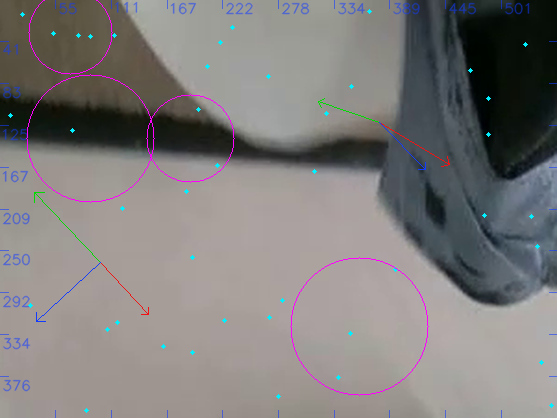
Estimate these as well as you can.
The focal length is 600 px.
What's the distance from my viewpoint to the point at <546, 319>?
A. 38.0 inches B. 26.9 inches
B
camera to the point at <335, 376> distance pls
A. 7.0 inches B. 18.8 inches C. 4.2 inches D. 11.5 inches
B
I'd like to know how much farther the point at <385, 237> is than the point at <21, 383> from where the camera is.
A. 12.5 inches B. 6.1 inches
A
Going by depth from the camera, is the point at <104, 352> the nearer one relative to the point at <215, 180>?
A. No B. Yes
B
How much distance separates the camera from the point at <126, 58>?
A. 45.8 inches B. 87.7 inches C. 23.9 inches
C
